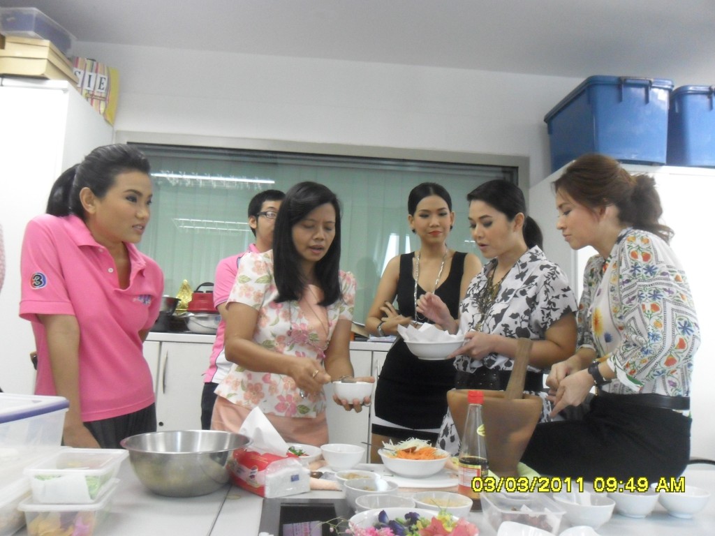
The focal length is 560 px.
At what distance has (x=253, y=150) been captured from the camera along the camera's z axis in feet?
10.4

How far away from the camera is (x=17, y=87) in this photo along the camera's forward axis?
8.34 ft

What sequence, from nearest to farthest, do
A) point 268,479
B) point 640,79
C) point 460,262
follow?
point 268,479 → point 460,262 → point 640,79

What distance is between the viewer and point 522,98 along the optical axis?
3332 mm

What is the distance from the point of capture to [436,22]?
2.78 metres

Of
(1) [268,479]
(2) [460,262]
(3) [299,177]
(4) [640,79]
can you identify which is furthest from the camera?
(3) [299,177]

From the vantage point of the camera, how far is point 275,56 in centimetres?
320

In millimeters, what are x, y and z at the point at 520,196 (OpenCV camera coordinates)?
(537, -236, 1860)

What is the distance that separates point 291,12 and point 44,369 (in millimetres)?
2020

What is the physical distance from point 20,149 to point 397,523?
2478 mm

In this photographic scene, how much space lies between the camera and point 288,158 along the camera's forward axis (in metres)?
3.23

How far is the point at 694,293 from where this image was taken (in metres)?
2.71

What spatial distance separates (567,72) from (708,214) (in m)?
1.16

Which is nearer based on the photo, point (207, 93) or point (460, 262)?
point (460, 262)

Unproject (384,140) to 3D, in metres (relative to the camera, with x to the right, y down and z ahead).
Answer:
(0.15, -0.73, 3.23)

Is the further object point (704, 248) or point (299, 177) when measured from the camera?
point (299, 177)

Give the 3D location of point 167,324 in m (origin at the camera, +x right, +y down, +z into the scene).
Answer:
(-0.92, 0.28, 2.74)

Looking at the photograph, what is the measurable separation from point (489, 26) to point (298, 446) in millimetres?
2332

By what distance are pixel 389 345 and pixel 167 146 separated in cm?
165

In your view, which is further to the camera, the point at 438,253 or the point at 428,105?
the point at 428,105

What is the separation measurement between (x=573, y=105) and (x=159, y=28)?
217cm

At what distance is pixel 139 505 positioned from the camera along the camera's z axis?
3.28ft

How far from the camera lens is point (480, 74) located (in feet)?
10.9
